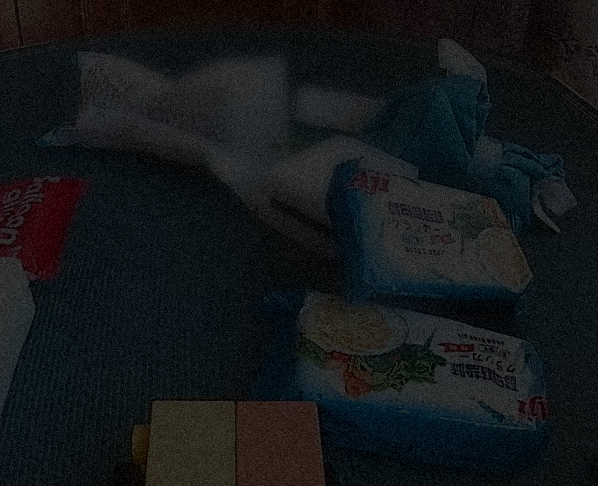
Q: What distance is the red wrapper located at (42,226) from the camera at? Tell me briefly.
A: Depth: 6.4 inches.
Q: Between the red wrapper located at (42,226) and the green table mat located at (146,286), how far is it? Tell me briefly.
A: ~1.8 inches
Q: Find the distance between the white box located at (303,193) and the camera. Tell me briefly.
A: 7.5 inches.
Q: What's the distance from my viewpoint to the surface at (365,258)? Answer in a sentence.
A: It's 5.6 inches away.
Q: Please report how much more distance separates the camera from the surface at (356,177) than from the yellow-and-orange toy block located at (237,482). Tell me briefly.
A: Just about 2.8 inches.
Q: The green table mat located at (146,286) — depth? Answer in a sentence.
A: The camera is 6.8 inches from the green table mat located at (146,286).
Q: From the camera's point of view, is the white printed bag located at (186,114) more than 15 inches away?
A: No
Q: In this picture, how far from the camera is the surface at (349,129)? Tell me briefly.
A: Somewhere near 10.0 inches.
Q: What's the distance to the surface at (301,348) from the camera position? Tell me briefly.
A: 5.2 inches.
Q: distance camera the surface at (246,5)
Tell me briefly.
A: Looks like 37.3 inches.
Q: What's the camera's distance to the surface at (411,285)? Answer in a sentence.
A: I'd estimate 5.8 inches.
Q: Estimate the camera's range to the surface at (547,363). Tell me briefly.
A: Around 6.7 inches.
